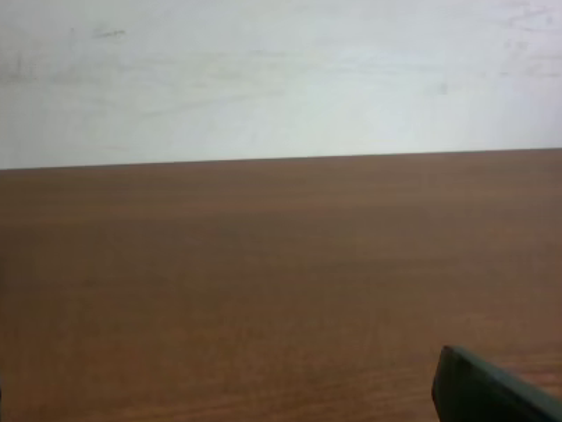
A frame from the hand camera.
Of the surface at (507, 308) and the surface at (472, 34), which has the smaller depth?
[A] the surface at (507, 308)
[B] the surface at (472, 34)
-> A
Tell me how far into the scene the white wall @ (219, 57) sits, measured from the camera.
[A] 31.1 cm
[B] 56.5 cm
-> B
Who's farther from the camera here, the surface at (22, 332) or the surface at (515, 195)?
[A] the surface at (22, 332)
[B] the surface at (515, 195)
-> B
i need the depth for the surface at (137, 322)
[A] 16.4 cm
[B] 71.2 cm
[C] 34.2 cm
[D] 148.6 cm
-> C
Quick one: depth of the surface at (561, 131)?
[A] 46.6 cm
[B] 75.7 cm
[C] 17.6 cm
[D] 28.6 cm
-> B
